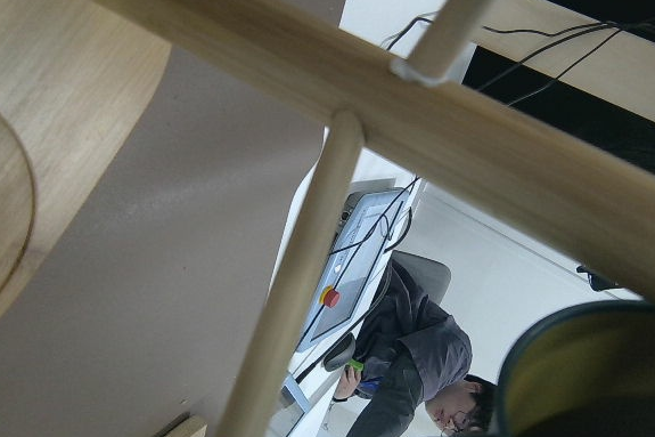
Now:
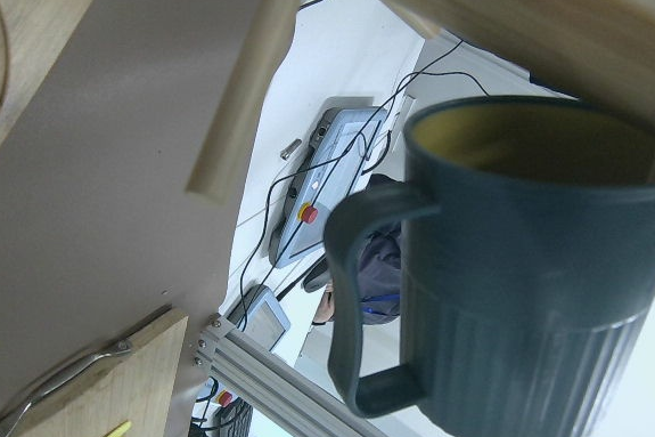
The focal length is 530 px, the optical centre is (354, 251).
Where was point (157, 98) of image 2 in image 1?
[185, 220]
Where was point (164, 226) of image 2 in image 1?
[186, 338]
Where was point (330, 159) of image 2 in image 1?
[353, 243]
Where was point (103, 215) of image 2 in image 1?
[124, 337]
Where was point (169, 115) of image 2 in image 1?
[196, 234]
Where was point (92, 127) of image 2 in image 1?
[118, 255]
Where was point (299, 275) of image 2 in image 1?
[319, 355]
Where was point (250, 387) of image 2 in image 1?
out of view
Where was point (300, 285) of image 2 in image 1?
[320, 365]
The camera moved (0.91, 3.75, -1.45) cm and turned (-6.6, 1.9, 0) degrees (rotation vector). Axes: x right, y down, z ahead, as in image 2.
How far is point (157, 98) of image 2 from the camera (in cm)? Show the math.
Same point in image 1: (185, 220)
Lens distortion: small
With the camera's turn undone = (185, 220) rotated by (6.6, -1.9, 0) degrees = (163, 157)
Parallax in y = 157 - 98 = 59 px
Pixels from centre = 157 - 251 = -94 px
Depth = (focal length · move down - pixels from centre · move ahead) / parallax = (530 · 3.75 - (-94) · (-1.45)) / 59 = (1987.5 - 136.3) / 59 = 1851.2 / 59 = 31.4 cm
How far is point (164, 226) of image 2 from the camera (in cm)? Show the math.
Same point in image 1: (186, 338)
Lens distortion: small
With the camera's turn undone = (186, 338) rotated by (6.6, -1.9, 0) degrees = (169, 277)
Parallax in y = 277 - 226 = 51 px
Pixels from centre = 277 - 251 = 26 px
Depth = (focal length · move down - pixels from centre · move ahead) / parallax = (530 · 3.75 - 26 · (-1.45)) / 51 = (1987.5 - (-37.7)) / 51 = 2025.2 / 51 = 39.7 cm
